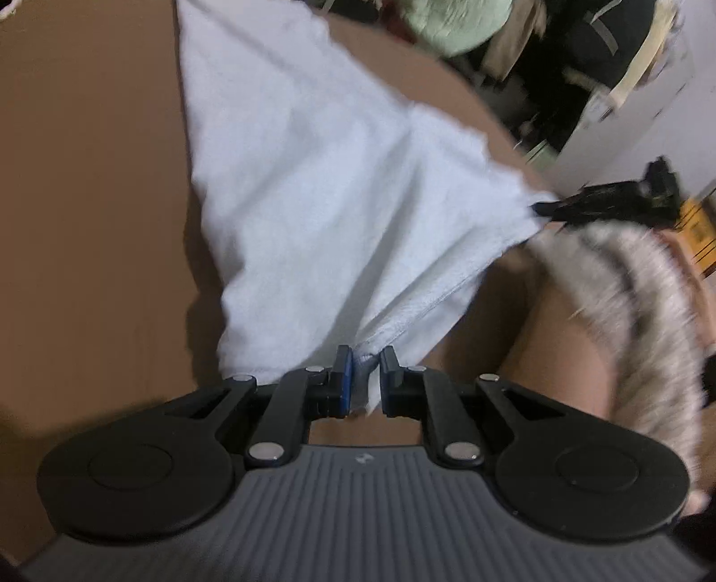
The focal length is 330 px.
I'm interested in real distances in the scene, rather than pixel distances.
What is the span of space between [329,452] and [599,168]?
10.085ft

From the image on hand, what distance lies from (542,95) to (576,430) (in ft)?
5.518

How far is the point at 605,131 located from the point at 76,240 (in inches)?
116.43

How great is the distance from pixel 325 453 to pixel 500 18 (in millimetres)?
1407

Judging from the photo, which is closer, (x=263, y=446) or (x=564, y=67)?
(x=263, y=446)

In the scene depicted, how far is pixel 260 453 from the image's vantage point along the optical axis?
6.3 centimetres

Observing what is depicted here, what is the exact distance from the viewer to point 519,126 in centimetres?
155.2

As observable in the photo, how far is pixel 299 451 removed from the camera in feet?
0.221

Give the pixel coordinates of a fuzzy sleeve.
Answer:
[636,314]

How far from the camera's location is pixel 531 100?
50.20 inches

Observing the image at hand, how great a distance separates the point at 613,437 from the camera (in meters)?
0.057

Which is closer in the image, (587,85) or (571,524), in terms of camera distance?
(571,524)

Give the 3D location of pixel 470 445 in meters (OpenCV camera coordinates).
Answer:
(0.024, 0.034, 0.065)

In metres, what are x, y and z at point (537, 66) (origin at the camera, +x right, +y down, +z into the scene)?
(0.757, -0.960, 1.068)

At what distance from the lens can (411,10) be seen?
88.2 centimetres

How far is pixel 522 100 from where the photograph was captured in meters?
1.322

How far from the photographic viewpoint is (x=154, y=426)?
0.209ft

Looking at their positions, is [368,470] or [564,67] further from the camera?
[564,67]
